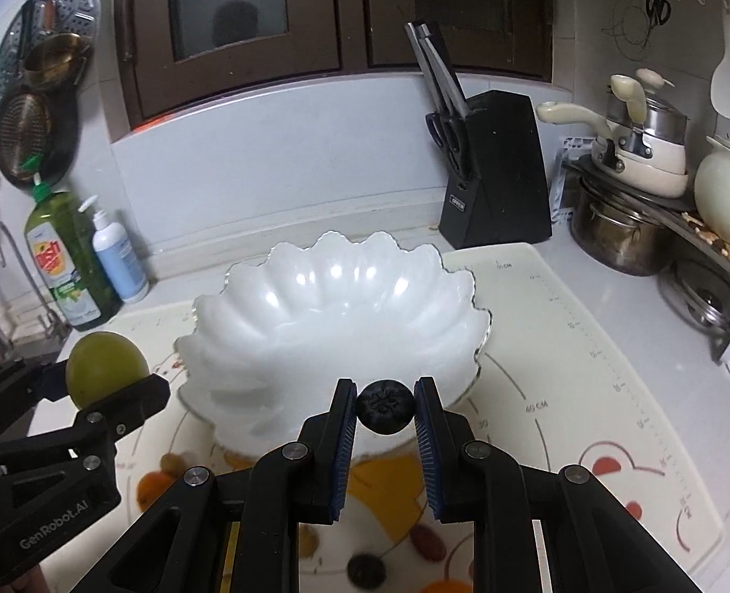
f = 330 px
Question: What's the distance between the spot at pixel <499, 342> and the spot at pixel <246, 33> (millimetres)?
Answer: 566 millimetres

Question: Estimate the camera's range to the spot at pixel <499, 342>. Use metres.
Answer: 0.330 metres

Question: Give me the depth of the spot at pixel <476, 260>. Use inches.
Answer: 17.6 inches

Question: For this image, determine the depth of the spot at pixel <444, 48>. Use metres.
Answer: 0.287 metres

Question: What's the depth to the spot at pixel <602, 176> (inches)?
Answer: 14.9 inches

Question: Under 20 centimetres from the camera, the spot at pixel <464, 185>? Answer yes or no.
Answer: no

